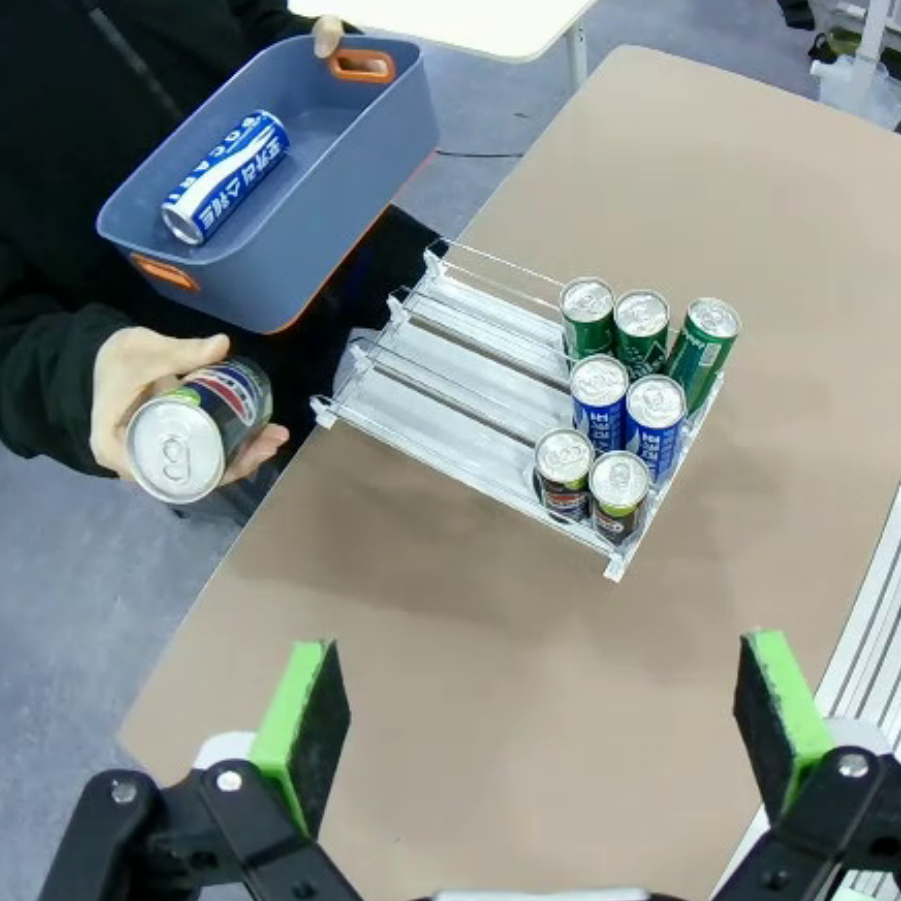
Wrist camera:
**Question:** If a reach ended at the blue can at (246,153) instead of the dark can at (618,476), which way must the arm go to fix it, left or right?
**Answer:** right

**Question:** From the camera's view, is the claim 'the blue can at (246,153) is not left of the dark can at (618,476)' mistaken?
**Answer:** yes

